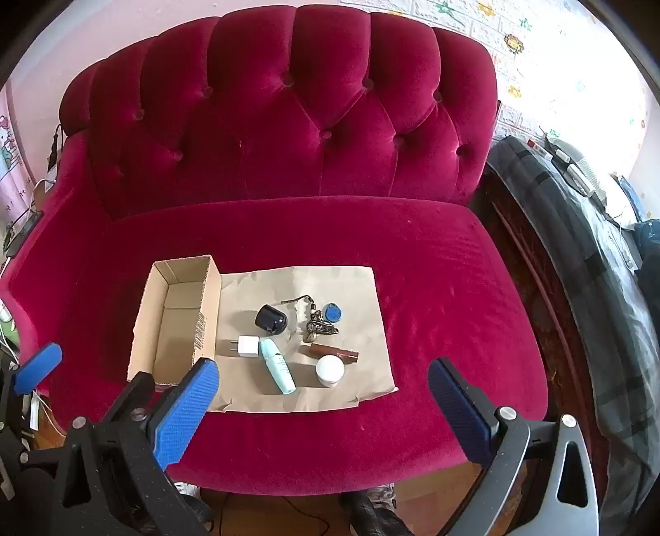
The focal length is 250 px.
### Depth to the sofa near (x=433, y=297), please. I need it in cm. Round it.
44 cm, roughly.

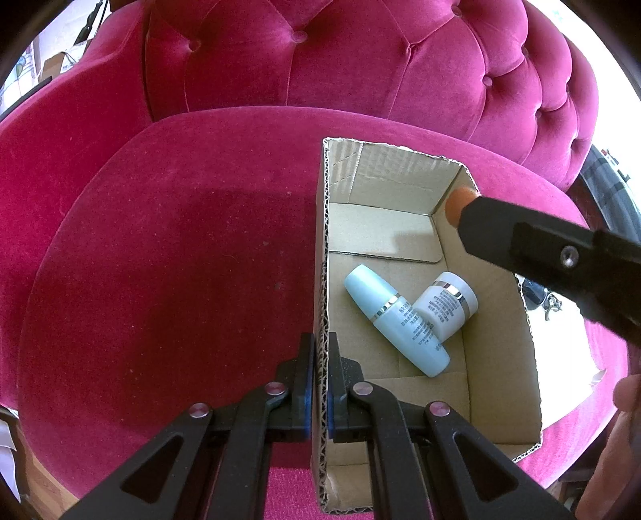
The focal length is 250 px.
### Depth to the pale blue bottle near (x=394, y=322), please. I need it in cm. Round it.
14 cm, roughly.

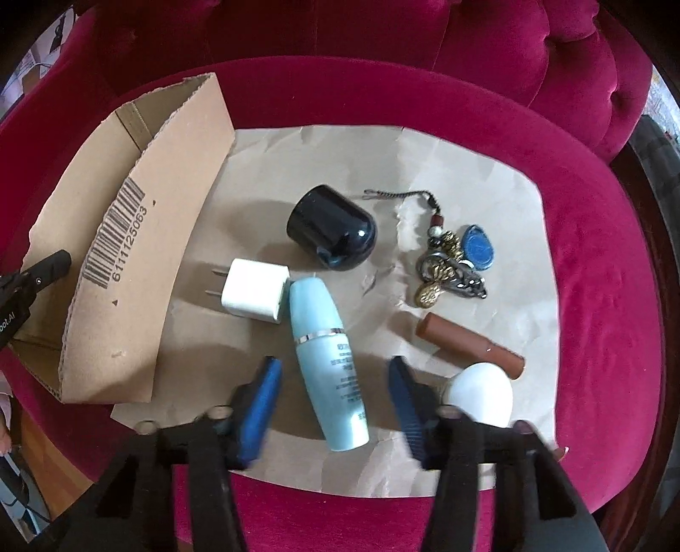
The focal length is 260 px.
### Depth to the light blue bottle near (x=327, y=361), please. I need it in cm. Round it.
11 cm, roughly.

